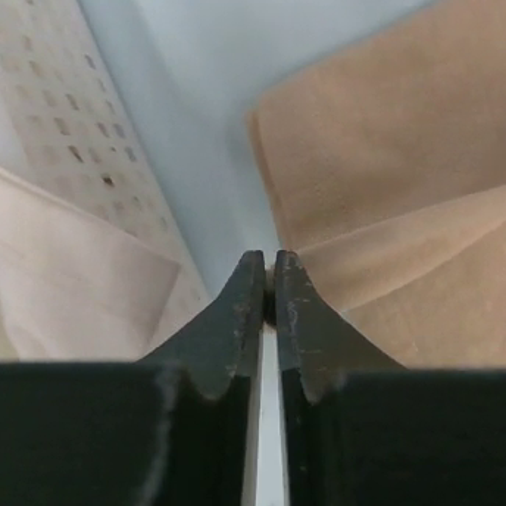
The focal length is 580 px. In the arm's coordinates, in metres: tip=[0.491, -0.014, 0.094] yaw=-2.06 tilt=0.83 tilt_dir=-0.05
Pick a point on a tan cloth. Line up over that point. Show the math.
Tan cloth: at (503, 178)
Going straight down, the gripper lands at: (357, 218)
Offset right in the picture ~ 0.051 m
Offset up in the picture ~ 0.017 m
Picture right, in the arm's axes = (cos(yaw), sin(yaw)) = (cos(-2.06), sin(-2.06)) = (-0.470, -0.883)
Picture up, in the arm's axes = (-sin(yaw), cos(yaw)) = (0.883, -0.470)
Move = offset right * picture right + offset up * picture up = 0.051 * (-0.470, -0.883) + 0.017 * (0.883, -0.470) = (-0.009, -0.053) m
Target = tip + move = (0.491, -0.014) + (-0.009, -0.053) = (0.482, -0.067) m
Length of the move = sqrt((-0.009)**2 + (-0.053)**2) = 0.054 m
Lined up to begin with (within 0.02 m)? 0.054 >= 0.02, so no
